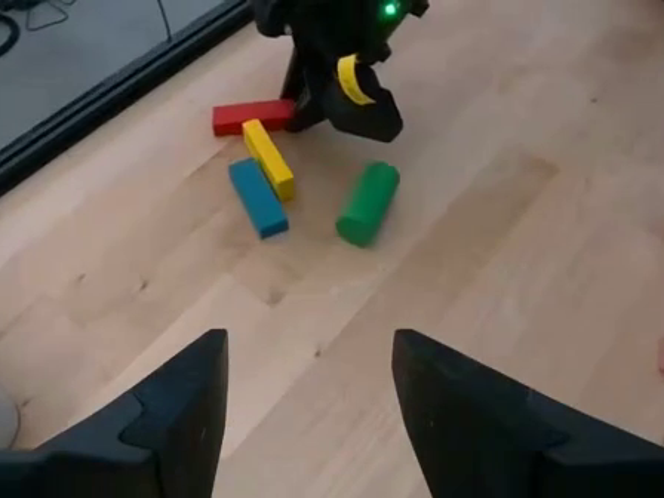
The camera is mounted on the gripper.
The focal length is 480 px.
In terms of the image's left and right, which way does the green cylinder go to reach the yellow bar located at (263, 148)? Answer: Left.
Does the green cylinder measure over 1 cm across? Answer: Yes.
